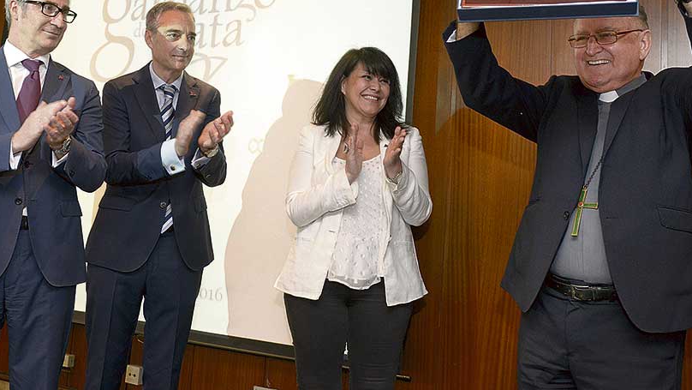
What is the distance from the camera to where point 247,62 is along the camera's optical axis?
3.38 metres

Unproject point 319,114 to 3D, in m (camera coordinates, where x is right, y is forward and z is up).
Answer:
(-0.10, 2.62, 0.31)

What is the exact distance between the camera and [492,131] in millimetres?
2902

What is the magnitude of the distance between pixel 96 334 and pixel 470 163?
5.31ft

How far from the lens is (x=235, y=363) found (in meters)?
3.25

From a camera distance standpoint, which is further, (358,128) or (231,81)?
(231,81)

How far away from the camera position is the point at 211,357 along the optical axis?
331cm

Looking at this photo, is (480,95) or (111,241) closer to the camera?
(480,95)

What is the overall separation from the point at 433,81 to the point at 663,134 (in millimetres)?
1340

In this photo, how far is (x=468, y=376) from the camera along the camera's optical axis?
2832mm

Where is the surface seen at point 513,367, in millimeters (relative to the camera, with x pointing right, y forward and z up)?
(650, 2752, -670)

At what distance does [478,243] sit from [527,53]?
0.81 meters

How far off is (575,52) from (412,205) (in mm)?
754

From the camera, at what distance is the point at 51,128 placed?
6.01ft

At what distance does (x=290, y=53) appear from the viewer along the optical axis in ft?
10.7

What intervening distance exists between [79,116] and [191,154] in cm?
39

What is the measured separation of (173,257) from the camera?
2406 millimetres

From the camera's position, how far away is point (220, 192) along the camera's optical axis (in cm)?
339

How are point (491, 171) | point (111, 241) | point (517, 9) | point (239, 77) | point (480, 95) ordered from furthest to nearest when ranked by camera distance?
point (239, 77) > point (491, 171) > point (111, 241) > point (480, 95) > point (517, 9)

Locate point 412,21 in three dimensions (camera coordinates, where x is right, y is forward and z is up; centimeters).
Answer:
(29, 302, 76)

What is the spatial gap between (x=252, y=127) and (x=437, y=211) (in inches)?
39.6

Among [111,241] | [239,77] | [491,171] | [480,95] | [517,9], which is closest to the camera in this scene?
[517,9]

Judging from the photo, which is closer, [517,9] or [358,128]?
[517,9]
